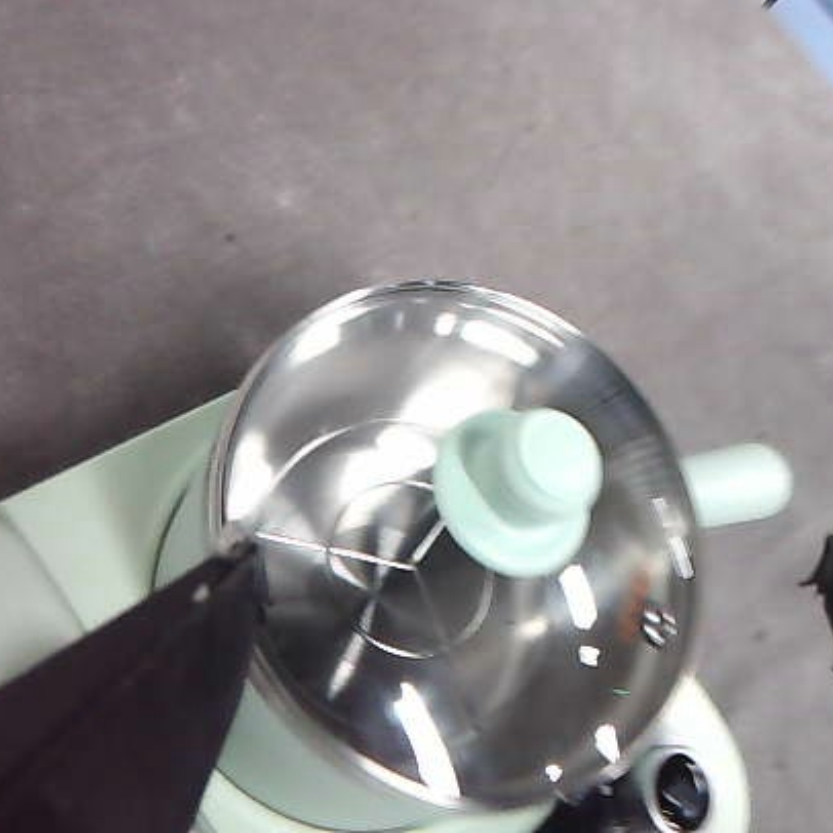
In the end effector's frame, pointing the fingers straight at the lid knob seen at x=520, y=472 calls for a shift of 0.008m to the left and 0.047m down.
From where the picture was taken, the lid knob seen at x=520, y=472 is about 0.245m away.
